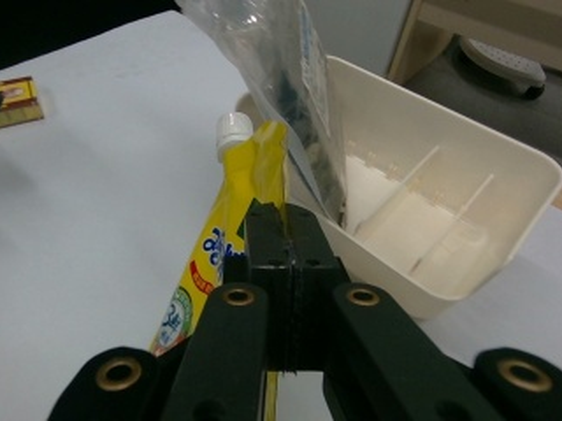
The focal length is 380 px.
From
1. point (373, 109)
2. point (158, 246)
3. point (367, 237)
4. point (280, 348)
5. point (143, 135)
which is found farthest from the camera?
point (143, 135)

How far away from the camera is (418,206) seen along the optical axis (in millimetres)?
383

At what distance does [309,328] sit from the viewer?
0.083m

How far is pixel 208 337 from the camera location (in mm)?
60

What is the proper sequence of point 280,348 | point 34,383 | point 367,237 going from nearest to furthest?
point 280,348
point 34,383
point 367,237

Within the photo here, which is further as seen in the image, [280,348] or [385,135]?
[385,135]

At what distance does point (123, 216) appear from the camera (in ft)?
1.121

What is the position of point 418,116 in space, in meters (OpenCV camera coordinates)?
(0.122, -0.084, 0.354)

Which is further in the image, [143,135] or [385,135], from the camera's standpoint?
[143,135]

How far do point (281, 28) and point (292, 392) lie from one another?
0.235 metres

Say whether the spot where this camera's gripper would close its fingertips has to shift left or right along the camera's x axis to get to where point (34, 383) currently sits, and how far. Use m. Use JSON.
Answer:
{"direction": "left", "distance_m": 0.166}

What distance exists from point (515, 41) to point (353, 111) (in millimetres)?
1160

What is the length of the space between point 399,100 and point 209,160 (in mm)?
194

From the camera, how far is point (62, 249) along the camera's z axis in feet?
1.022

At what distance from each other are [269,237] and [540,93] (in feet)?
6.574

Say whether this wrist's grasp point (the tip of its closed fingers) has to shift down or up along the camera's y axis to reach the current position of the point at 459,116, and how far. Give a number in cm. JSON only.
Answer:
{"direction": "up", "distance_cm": 8.7}

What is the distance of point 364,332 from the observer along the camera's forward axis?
63 mm

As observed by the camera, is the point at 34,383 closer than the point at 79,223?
Yes

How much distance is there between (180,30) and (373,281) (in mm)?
494

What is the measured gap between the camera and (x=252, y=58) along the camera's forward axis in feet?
0.664

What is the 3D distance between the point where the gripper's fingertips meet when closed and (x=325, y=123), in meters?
0.187

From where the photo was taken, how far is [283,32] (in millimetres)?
226

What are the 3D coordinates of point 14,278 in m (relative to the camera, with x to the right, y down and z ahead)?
(-0.217, 0.055, 0.289)

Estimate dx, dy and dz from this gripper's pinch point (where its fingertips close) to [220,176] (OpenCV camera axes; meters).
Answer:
(-0.061, -0.044, 0.277)

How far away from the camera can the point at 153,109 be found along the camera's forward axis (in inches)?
17.70

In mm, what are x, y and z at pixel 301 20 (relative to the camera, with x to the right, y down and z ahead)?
(13, -133, 267)

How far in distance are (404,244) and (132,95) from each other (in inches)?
14.24
